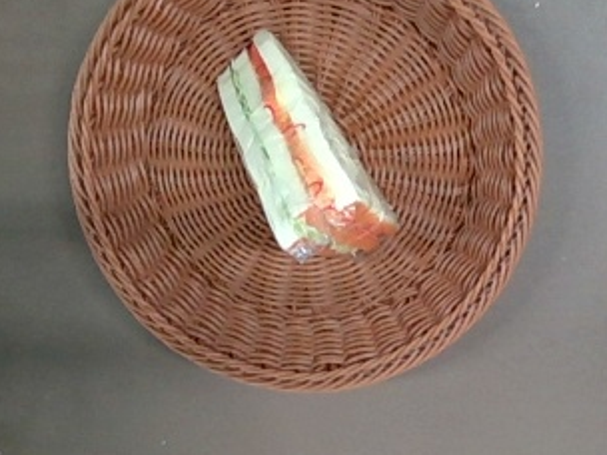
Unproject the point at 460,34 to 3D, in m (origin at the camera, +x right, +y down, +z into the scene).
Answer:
(0.094, -0.114, 0.475)

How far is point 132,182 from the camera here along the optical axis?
1.756 feet

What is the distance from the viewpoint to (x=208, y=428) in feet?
1.916

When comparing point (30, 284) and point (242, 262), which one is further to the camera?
point (30, 284)

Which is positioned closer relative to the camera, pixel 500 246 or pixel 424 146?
pixel 500 246

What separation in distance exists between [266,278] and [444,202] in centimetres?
13.3

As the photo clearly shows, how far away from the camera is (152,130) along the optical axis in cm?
53.7

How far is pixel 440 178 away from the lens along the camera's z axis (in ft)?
1.693

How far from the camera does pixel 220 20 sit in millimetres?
517

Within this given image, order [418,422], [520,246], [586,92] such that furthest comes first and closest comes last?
[418,422]
[586,92]
[520,246]

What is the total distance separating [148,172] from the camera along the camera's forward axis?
544mm

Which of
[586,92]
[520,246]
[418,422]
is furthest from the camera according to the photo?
[418,422]

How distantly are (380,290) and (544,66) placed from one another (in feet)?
0.594

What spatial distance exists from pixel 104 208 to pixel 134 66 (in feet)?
0.302

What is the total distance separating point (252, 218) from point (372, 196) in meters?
0.129

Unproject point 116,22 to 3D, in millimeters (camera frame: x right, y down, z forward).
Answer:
(-112, -122, 490)

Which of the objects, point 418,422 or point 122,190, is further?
point 418,422

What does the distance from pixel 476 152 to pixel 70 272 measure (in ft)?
0.987

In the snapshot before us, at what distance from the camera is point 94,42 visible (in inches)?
19.16

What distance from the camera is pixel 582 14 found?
1.640 feet

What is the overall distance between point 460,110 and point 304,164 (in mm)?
133

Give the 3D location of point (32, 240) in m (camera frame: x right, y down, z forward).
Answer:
(-0.195, 0.011, 0.573)

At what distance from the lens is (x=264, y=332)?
21.21 inches
